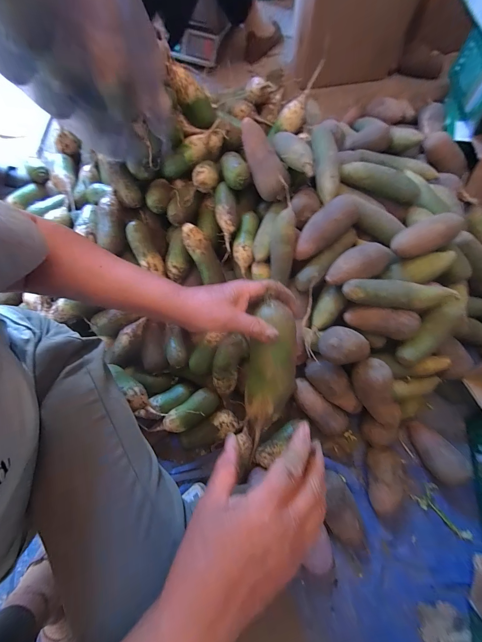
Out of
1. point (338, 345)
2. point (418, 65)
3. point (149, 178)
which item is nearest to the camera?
point (338, 345)

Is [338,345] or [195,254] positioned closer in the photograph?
[338,345]

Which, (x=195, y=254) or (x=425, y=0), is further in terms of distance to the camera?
(x=425, y=0)

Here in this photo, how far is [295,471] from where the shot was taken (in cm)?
19.6

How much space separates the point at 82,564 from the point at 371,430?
57.3cm

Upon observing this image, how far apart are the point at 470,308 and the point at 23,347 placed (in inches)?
33.82

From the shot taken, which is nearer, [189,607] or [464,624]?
[189,607]

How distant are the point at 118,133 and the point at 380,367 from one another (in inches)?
27.44

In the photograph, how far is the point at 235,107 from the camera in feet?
2.402

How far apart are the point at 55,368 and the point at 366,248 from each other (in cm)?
56.8

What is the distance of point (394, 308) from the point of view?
517mm

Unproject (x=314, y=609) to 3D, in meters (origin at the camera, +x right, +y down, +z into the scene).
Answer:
(0.150, 0.591, 0.529)

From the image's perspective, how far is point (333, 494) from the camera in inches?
21.20

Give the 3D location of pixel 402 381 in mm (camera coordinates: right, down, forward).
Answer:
(353, 133, 564)

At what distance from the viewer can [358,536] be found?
0.537 m

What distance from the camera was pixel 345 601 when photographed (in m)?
0.536

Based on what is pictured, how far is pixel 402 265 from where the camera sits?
1.754 ft

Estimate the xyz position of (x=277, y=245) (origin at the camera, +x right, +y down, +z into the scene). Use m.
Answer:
(0.079, -0.163, 0.558)

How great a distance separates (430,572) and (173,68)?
3.990 ft

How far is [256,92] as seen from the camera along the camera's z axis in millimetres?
714

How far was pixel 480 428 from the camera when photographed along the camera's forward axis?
56.7 centimetres

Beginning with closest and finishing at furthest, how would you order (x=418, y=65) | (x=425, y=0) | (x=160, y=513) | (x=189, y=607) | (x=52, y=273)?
(x=189, y=607) < (x=160, y=513) < (x=52, y=273) < (x=425, y=0) < (x=418, y=65)

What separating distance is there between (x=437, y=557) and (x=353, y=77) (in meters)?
1.533
